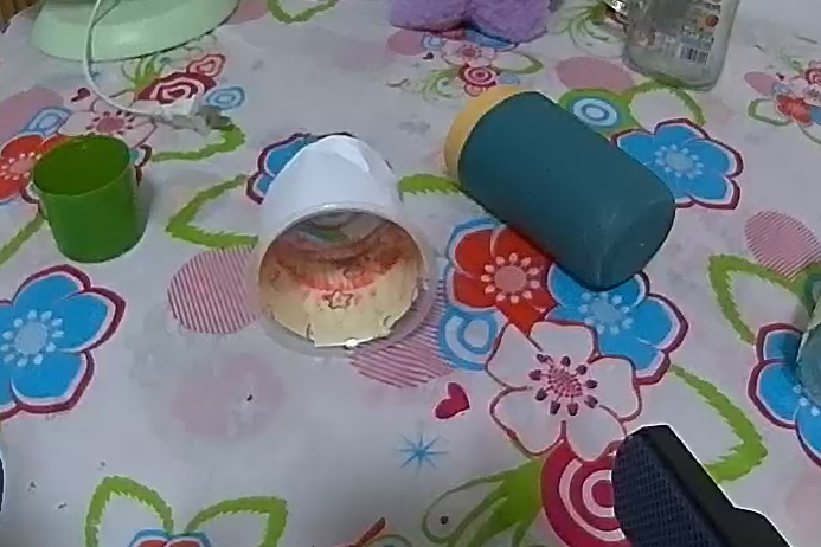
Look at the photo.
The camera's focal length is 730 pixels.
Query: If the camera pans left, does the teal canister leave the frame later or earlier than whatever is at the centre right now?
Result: earlier
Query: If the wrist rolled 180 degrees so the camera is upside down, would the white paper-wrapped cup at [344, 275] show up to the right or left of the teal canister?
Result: right
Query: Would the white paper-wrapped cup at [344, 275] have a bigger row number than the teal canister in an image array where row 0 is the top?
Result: yes
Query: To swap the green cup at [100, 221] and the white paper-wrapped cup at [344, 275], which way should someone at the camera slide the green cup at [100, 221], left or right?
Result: right
